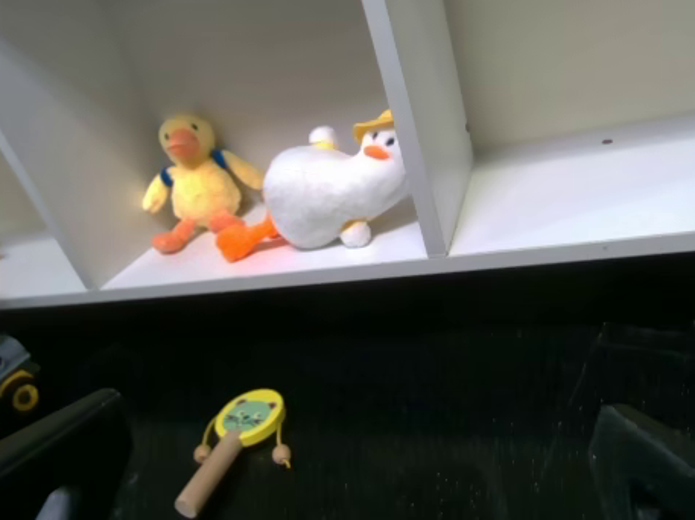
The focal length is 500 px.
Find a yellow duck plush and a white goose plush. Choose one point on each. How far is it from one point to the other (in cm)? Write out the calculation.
Yellow duck plush: at (195, 183), depth ≈ 46.7 cm
White goose plush: at (330, 187), depth ≈ 34.9 cm
Difference across the image ≈ 13.7 cm
Depth difference = 46.7 - 34.9 = 11.8 cm
Total distance = √(difference across the image² + depth difference²) = √(13.7² + 11.8²) = 18.1 cm
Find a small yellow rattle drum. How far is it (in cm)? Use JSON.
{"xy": [245, 421], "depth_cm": 34.1}
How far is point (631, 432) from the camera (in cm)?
8.6
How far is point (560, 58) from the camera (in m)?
0.421
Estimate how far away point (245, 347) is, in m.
0.456
